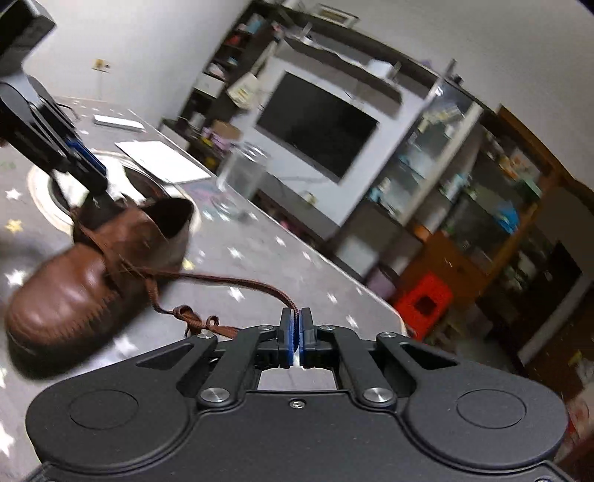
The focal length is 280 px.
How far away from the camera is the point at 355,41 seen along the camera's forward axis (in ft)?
6.229

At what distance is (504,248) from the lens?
6.604ft

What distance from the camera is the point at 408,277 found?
226.5 cm

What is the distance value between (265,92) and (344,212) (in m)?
1.425

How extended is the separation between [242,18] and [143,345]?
3.029 metres

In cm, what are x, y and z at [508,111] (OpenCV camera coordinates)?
(184.6, -118.2, 168.9)

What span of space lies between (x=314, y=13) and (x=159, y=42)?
1.397 metres

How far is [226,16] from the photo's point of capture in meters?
1.919

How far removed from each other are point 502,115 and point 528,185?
671 mm

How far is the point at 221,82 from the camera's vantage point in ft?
7.360

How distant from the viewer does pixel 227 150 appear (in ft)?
8.007

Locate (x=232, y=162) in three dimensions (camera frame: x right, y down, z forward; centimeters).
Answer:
(-13.0, -16.7, 53.1)

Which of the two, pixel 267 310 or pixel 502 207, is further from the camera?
pixel 502 207

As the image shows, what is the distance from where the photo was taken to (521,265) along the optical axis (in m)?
3.038

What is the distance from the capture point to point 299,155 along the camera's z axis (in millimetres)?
2487

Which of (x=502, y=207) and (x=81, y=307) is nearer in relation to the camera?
(x=81, y=307)

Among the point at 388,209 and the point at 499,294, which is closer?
the point at 388,209

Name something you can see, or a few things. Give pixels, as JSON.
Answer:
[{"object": "brown lace", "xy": [230, 282]}]
